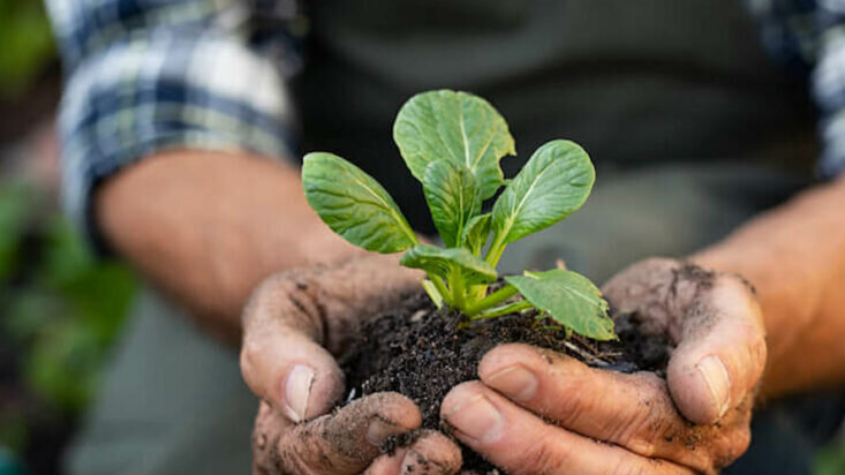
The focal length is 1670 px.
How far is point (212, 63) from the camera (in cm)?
87.2
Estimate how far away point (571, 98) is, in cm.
89.0
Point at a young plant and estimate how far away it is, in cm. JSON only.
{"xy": [458, 212], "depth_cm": 61.1}
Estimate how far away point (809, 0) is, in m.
0.884
